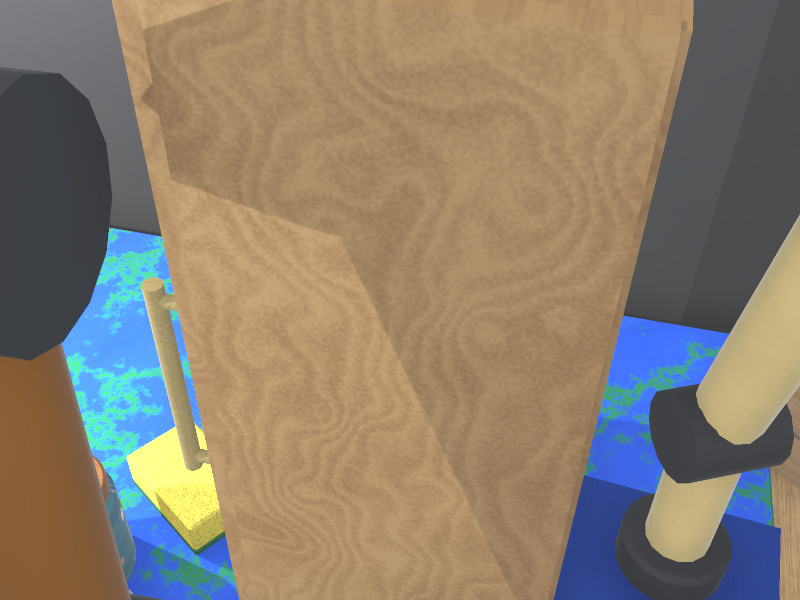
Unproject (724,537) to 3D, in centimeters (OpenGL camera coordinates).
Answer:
(24.4, -17.8, -66.4)

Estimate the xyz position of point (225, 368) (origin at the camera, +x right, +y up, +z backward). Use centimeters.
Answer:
(-8.1, -3.2, -41.0)

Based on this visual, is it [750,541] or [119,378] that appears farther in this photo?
[119,378]

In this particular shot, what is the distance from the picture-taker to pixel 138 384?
0.822m

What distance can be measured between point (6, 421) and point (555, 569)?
0.279 m

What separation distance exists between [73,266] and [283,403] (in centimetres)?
13.4

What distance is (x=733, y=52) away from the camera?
2.359 ft

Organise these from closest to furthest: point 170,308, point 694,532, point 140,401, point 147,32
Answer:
point 147,32
point 170,308
point 694,532
point 140,401

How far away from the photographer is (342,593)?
518mm

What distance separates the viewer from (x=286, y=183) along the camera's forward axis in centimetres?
32.9

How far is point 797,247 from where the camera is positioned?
1.431 ft

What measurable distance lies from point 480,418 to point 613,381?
0.475m

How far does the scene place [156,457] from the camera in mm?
713

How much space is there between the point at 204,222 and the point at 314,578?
0.254 metres

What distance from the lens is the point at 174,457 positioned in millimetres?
714

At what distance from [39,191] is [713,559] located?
1.810 feet

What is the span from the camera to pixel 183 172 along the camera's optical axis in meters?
0.338

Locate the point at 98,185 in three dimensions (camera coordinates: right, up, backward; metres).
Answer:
(-0.110, 0.042, -0.324)

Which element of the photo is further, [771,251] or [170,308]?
[771,251]

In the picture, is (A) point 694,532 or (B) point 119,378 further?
(B) point 119,378

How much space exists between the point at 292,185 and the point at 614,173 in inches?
4.61

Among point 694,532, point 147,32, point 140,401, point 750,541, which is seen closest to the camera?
point 147,32

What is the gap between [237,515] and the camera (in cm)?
49.1
